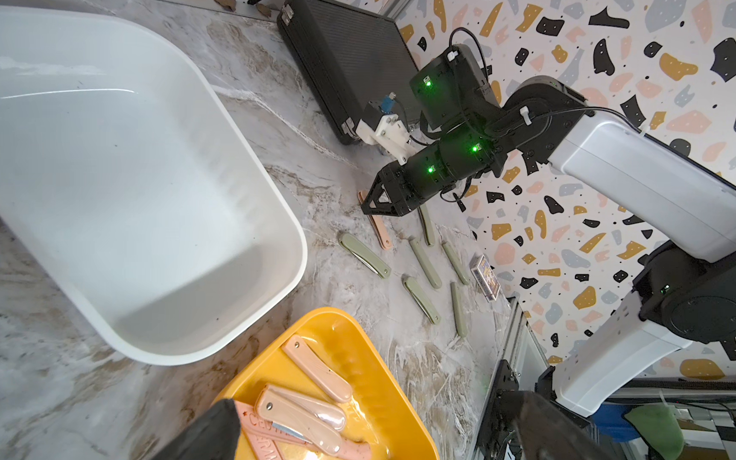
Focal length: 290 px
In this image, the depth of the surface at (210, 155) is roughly 29.3 centimetres.
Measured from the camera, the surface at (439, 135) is 35.2 centimetres away.
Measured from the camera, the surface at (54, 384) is 19.0 centimetres away.
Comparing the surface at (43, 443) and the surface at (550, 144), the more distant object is the surface at (550, 144).
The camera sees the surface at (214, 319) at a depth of 26.2 centimetres.
